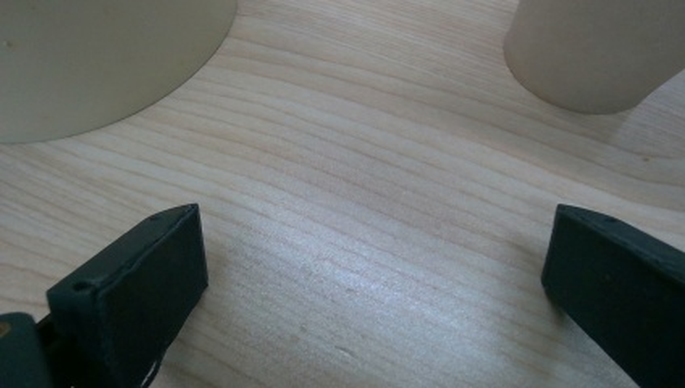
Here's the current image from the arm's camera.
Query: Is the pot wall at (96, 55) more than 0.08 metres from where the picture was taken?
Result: yes
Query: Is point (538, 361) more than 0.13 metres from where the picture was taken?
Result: no
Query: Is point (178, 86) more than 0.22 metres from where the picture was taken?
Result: no
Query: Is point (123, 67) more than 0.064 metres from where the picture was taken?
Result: yes
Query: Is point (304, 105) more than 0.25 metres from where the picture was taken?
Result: no
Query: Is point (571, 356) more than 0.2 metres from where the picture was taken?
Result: no
